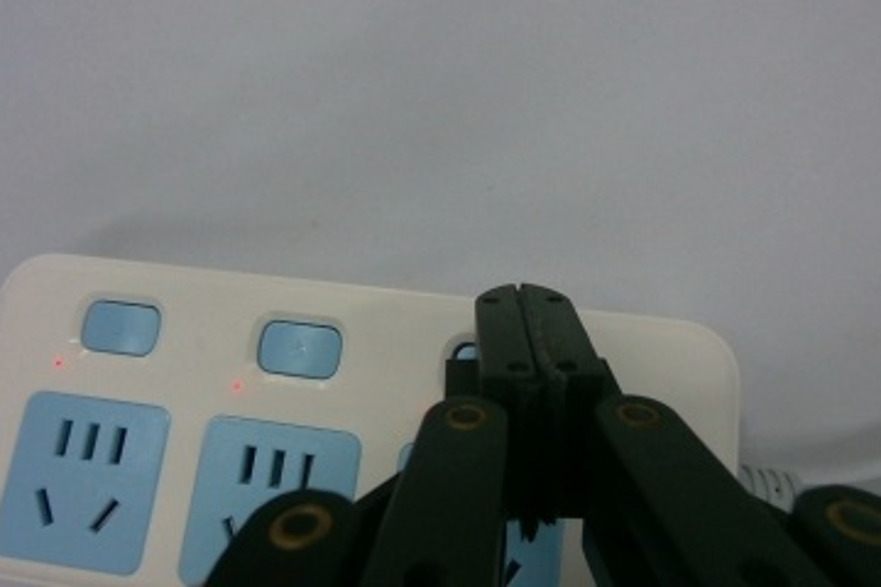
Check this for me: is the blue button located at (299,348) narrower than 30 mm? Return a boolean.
true
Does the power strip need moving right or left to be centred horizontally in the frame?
right
